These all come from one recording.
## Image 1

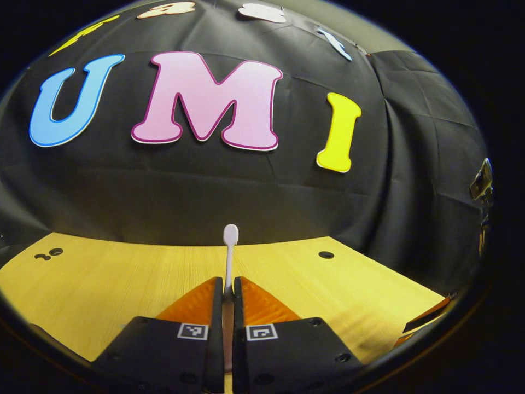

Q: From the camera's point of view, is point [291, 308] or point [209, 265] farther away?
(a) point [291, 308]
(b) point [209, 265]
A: b
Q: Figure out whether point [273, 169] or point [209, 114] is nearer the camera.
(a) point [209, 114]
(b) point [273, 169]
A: a
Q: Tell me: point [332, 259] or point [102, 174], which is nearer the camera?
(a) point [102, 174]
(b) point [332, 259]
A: a
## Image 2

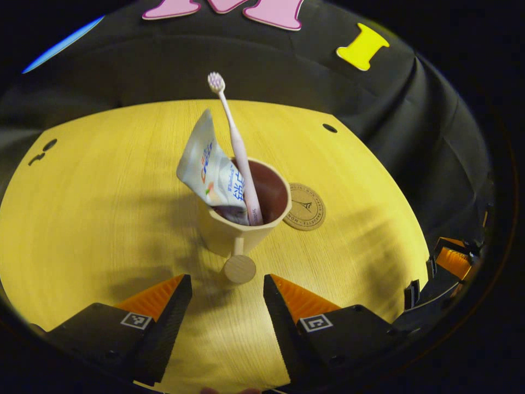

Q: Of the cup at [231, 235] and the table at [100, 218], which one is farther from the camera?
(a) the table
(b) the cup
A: a
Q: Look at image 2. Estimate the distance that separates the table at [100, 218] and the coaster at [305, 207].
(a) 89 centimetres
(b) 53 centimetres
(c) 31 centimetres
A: c
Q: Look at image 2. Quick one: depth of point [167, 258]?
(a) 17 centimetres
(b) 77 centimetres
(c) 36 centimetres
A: a
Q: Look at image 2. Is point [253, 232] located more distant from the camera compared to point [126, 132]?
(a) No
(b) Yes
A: a
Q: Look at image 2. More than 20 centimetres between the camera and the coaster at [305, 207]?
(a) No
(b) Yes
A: b
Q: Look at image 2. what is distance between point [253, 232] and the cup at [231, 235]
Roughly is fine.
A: 2 centimetres
